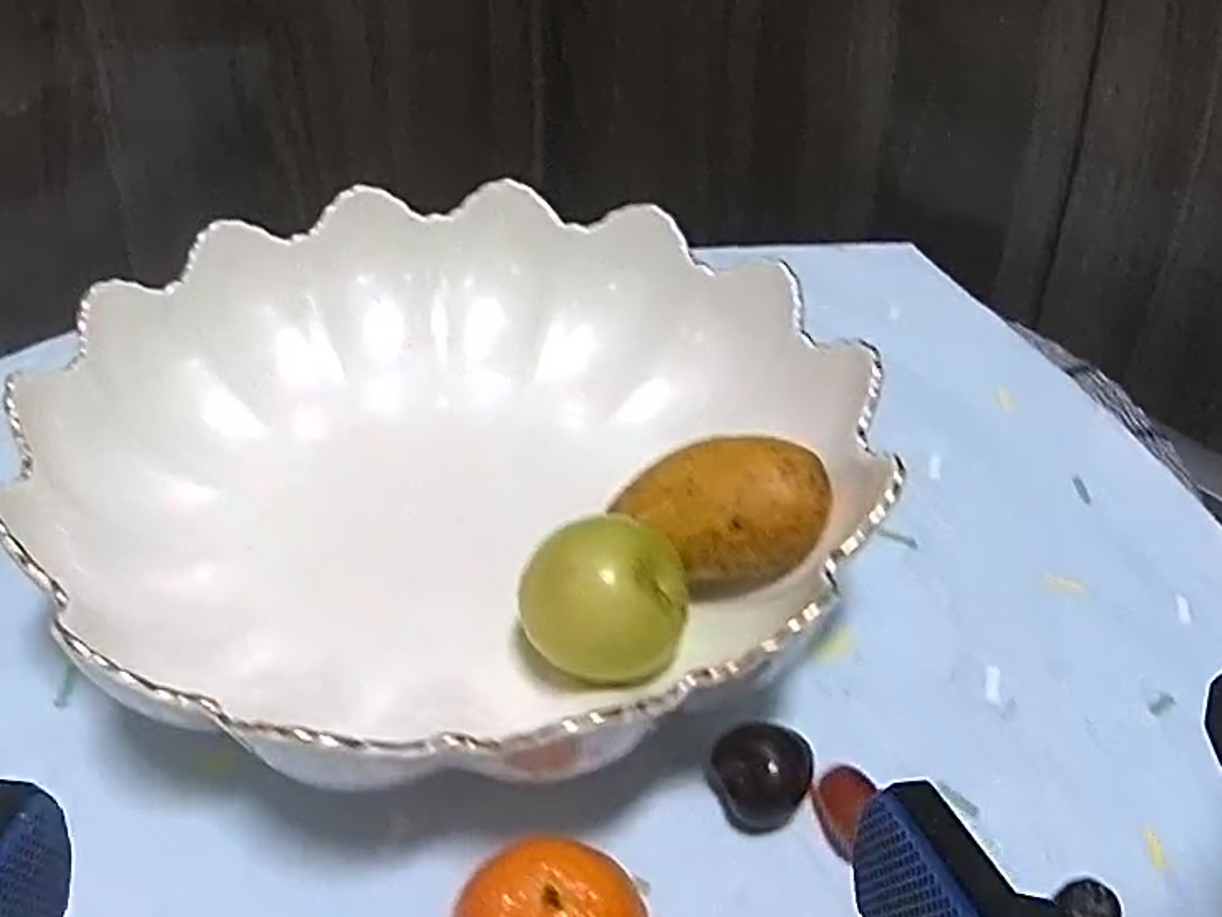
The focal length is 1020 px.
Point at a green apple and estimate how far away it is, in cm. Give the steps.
Pixel: (606, 581)
Edge pixels: (603, 514), (603, 684)
Size in pixels = 684 - 514 = 170 px
True size ≈ 4.6 cm
Depth = focal length · true size / size in pixels = 1020 · 4.6 / 170 = 27.6 cm
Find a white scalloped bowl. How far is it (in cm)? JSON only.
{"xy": [284, 498], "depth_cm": 36.2}
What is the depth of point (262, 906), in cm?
24.5
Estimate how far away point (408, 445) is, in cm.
38.6
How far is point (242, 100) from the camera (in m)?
0.532
